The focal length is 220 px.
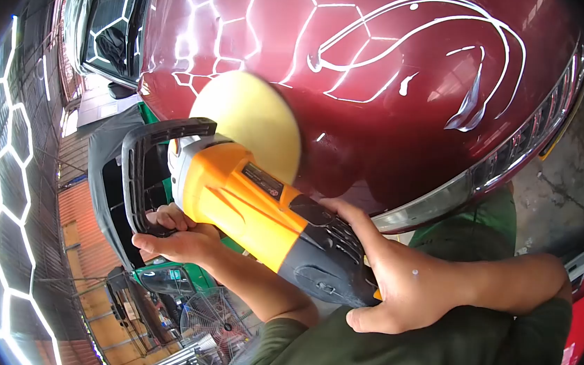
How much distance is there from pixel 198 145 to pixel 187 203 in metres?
0.063

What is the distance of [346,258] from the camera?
0.172m

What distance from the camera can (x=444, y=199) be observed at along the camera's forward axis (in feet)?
1.248

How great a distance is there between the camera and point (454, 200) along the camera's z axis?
0.373 meters

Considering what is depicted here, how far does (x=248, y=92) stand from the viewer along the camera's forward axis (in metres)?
0.286

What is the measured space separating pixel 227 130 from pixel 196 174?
0.448ft

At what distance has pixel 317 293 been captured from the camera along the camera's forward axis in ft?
0.580

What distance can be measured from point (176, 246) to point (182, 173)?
0.334ft

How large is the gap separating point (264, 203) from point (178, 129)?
11.7 centimetres

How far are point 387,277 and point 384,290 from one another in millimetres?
13

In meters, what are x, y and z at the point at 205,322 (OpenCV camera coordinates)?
(-1.306, 2.054, 2.506)

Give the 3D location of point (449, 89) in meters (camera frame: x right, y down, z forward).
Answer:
(0.268, -0.165, 0.271)

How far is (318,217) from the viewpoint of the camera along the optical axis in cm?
18.9

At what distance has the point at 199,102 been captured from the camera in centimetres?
34.1

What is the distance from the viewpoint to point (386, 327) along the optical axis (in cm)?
13.2

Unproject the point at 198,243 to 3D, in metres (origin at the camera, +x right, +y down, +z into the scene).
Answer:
(-0.129, 0.082, 0.265)

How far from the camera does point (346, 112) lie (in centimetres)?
35.2
